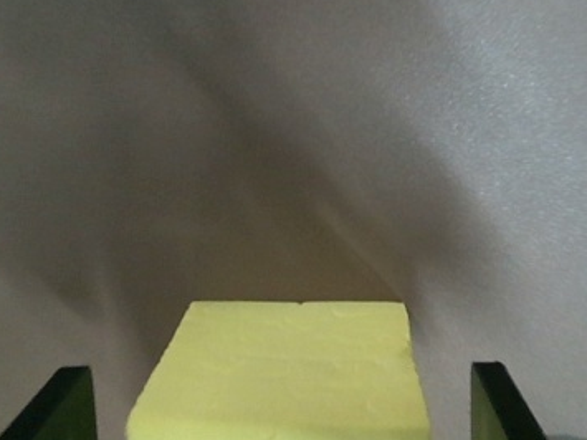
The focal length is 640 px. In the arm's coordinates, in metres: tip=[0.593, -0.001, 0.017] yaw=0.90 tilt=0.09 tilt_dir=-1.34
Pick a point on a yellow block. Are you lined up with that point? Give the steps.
Yellow block: at (281, 377)
Where the gripper would land: (283, 372)
Error right in the picture ≈ 0.002 m
Error up in the picture ≈ 0.009 m
Picture right, in the arm's axes = (cos(yaw), sin(yaw)) = (cos(0.90), sin(0.90)) = (0.622, 0.783)
Picture up, in the arm's axes = (-sin(yaw), cos(yaw)) = (-0.783, 0.622)
Move = error right * picture right + error up * picture up = 0.002 * (0.622, 0.783) + 0.009 * (-0.783, 0.622) = (-0.006, 0.007) m
Target = tip + move = (0.593, -0.001) + (-0.006, 0.007) = (0.587, 0.006) m
Distance to move = sqrt((-0.006)^2 + 0.007^2) = 0.009 m
Lined up (within 0.02 m)? 0.009 < 0.02, so yes
